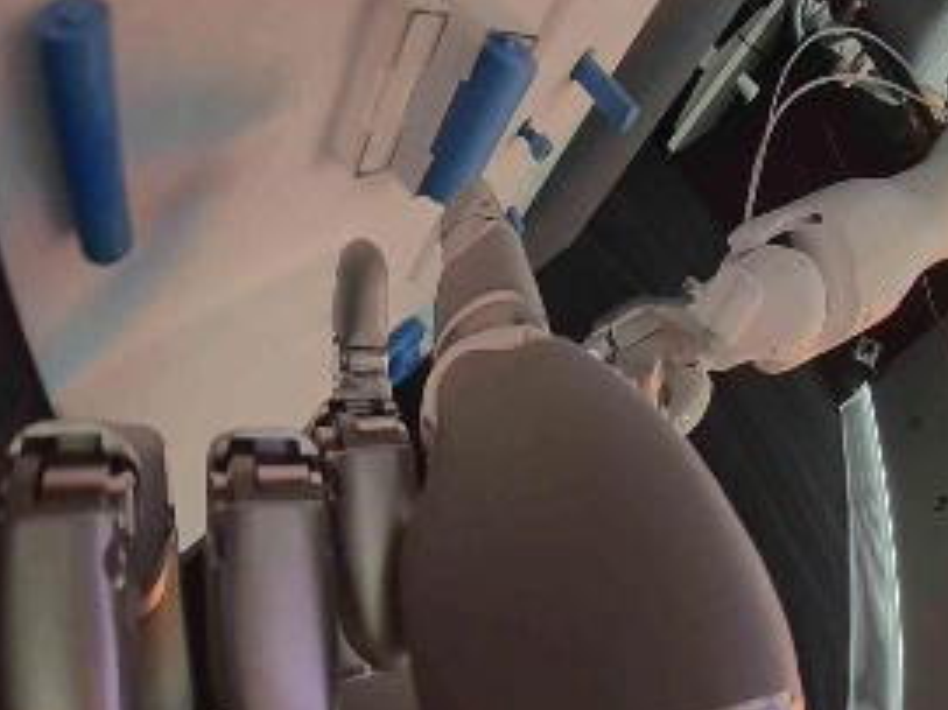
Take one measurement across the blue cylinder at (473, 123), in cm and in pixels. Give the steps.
True size ≈ 5.9 cm
Endpoints: (433, 196), (518, 43)
Apparent size = √((518 - 433)² + (196 - 43)²) = 175 px
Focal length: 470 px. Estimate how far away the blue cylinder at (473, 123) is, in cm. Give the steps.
Depth = focal length × true size / apparent size = 470 × 5.9 / 175 = 15.8 cm
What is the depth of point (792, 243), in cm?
32.1
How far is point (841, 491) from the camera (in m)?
2.11
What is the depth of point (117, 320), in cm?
12.7
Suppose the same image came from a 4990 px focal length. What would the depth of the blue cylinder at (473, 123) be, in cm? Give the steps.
Depth = focal length × true size / apparent size = 4990 × 5.9 / 175 = 168.2 cm
